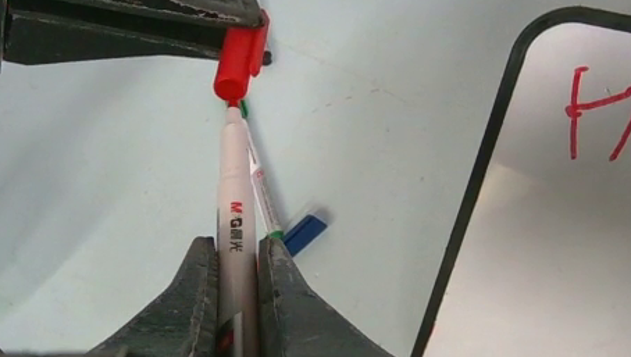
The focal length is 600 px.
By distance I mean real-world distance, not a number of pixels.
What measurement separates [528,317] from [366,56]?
9.54 inches

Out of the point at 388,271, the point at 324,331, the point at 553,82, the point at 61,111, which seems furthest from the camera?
the point at 61,111

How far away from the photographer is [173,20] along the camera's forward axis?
0.192 m

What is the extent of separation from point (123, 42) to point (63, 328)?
258 millimetres

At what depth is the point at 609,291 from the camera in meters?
0.264

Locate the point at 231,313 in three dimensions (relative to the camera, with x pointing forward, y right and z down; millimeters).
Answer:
(114, -16, 26)

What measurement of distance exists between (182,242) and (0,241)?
142 millimetres

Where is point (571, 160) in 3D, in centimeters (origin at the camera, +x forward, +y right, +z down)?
(25.3, 10.2, -0.7)

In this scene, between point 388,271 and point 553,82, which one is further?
point 388,271

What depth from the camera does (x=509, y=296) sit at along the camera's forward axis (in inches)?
11.02

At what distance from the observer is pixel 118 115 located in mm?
458

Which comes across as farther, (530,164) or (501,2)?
(501,2)

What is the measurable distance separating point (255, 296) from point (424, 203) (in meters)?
0.288

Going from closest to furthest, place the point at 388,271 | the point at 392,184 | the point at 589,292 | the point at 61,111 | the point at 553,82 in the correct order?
the point at 553,82, the point at 589,292, the point at 388,271, the point at 392,184, the point at 61,111

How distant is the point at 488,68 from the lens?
44.0 centimetres

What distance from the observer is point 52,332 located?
0.380m

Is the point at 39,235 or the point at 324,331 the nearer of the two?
the point at 324,331

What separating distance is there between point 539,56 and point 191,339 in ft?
0.671

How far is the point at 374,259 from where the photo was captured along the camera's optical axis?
0.382 meters

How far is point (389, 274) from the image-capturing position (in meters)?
0.377

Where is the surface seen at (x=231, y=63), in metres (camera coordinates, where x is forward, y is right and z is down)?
(0.194, -0.028, -0.038)

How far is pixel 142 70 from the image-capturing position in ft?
1.562

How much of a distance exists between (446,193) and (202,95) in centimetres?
19.6
